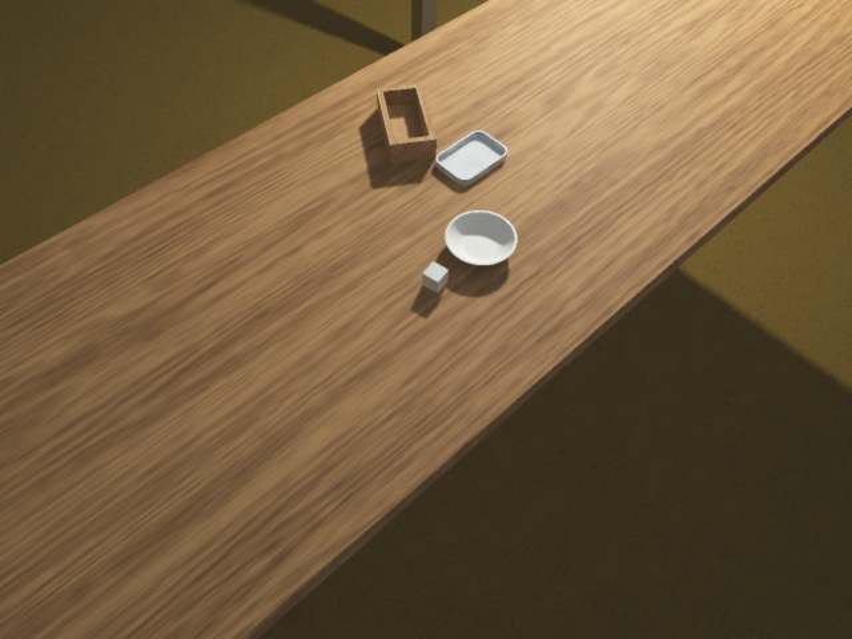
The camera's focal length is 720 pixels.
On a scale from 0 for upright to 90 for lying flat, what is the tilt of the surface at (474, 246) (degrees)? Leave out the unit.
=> 90
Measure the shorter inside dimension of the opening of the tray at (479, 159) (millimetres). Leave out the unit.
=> 62
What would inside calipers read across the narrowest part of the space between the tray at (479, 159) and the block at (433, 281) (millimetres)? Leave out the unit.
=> 165
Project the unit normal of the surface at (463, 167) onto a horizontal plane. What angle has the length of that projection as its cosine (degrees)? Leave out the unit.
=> 89
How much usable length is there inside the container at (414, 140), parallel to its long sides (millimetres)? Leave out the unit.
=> 109
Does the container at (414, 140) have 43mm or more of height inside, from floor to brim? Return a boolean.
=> false
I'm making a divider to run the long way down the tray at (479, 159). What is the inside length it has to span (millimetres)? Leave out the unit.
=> 91
